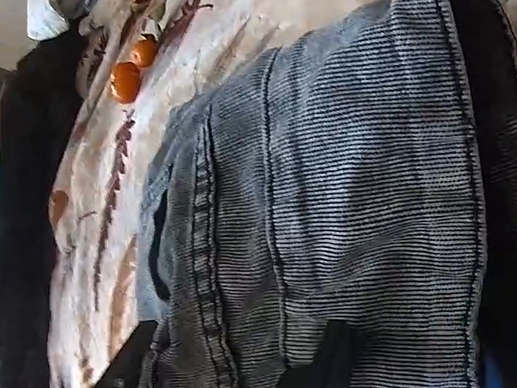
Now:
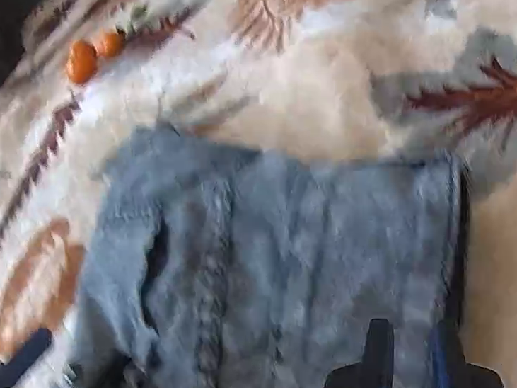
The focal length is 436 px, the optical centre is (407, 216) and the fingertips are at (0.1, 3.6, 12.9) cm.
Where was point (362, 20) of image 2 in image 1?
out of view
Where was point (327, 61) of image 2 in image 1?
out of view
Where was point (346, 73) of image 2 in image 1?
out of view
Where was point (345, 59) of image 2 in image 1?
out of view
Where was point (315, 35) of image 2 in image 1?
out of view
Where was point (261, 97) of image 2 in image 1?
[282, 24]
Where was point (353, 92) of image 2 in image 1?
out of view
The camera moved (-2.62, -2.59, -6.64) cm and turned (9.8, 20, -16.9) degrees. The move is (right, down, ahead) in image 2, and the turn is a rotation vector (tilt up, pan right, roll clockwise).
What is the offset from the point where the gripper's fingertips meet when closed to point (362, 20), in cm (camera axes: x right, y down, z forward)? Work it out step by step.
In image 1: out of view, so can't triangulate
Depth by eye ~ 30.1 cm
Right of the camera ~ -3.4 cm
Down from the camera ~ -14.6 cm
Offset = (right, down, depth) - fingertips = (-3.4, -14.6, 30.1) - (0.1, 3.6, 12.9) = (-3.5, -18.2, 17.2) cm
Would the fingertips close on that exact spot? no
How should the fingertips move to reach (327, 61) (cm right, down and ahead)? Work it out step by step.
In image 1: out of view, so can't triangulate
Depth by eye ~ 28.8 cm
Right of the camera ~ -5.6 cm
Down from the camera ~ -10.8 cm
Offset = (right, down, depth) - fingertips = (-5.6, -10.8, 28.8) - (0.1, 3.6, 12.9) = (-5.7, -14.4, 15.9) cm
Would the fingertips close on that exact spot? no
